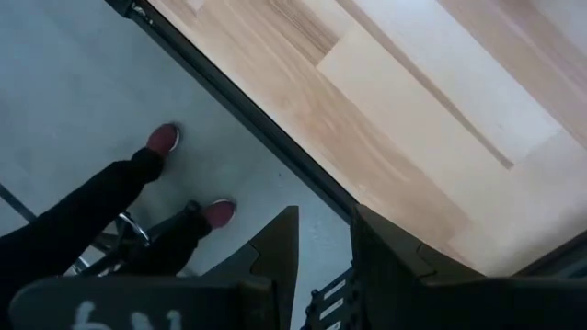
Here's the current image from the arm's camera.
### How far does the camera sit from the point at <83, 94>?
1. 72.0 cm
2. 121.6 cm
2

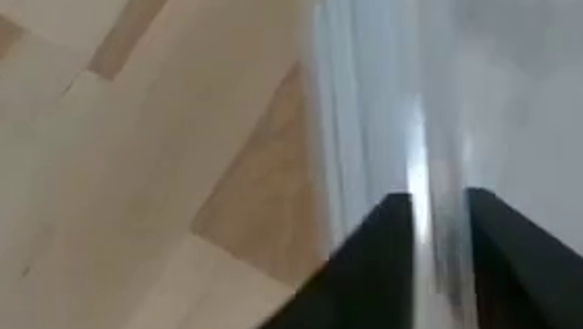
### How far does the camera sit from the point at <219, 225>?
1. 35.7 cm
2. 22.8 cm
2

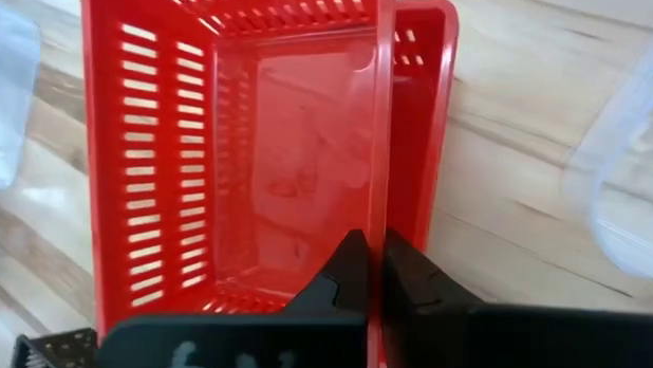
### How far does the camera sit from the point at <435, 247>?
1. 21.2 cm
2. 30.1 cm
1

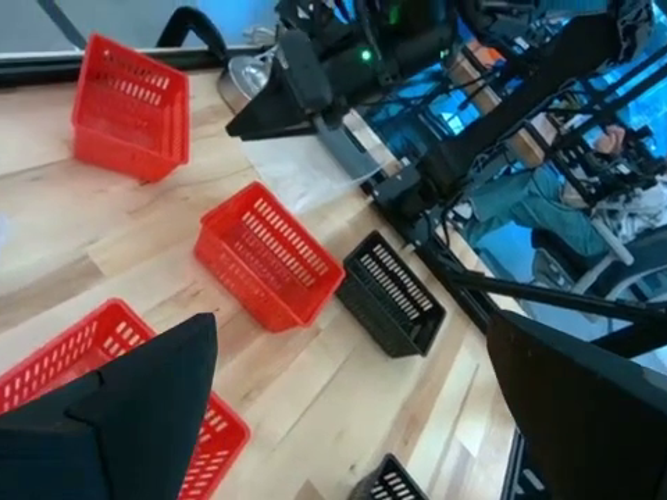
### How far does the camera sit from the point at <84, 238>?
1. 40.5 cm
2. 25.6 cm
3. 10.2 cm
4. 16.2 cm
1

